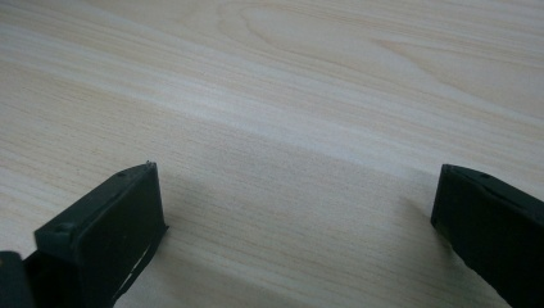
In the real scene, the surface at (31, 39) and the surface at (154, 222) are separated by 13.1 centimetres, point to point.
The z-distance from the camera to the surface at (173, 23) is 14.3 centimetres.
Seen from the camera, the surface at (152, 105) lies at a depth of 11.9 centimetres.
The distance separating the surface at (18, 42) and the surface at (167, 45) is roughly 7.4 centimetres.
